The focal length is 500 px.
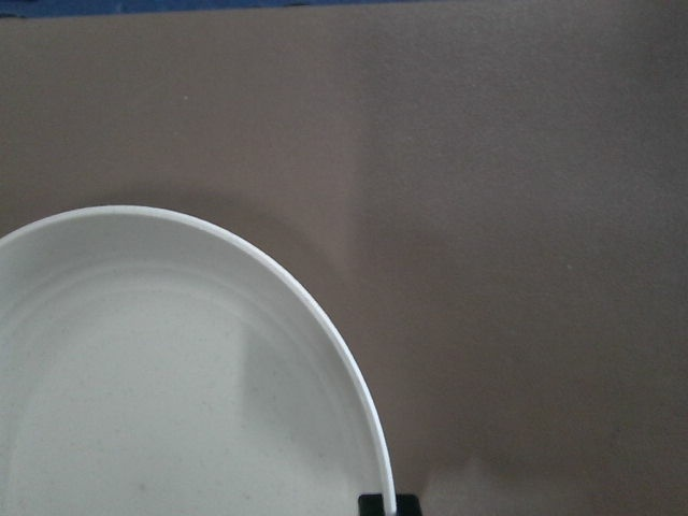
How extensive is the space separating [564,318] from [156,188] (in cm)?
16.0

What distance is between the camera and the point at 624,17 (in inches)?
6.59

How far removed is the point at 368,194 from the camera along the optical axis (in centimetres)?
18.2

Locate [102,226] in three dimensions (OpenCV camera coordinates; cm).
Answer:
(-8.7, -1.1, 17.7)

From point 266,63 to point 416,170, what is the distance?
0.238ft

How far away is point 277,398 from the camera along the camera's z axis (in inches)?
7.06

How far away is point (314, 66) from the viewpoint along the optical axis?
188 mm

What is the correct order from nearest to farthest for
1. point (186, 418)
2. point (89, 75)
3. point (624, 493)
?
point (624, 493)
point (186, 418)
point (89, 75)

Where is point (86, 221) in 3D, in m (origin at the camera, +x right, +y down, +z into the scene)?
(-0.092, -0.012, 0.177)

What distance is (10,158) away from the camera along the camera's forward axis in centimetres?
21.4

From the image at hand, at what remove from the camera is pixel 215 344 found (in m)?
0.185

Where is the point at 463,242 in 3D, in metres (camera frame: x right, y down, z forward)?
(0.042, -0.005, 0.174)

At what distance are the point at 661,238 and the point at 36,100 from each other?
0.817ft

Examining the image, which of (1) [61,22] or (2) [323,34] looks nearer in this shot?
(2) [323,34]

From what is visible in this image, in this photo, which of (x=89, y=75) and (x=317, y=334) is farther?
(x=89, y=75)

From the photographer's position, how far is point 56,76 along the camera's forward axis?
0.693ft

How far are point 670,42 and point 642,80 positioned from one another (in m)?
0.015

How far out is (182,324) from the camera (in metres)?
0.187

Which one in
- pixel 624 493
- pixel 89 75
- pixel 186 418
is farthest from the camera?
pixel 89 75

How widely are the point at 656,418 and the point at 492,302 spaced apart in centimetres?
6.2

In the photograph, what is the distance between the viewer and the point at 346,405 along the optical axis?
0.168 metres

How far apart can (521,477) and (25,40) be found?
10.44 inches

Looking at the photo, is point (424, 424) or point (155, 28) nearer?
point (424, 424)
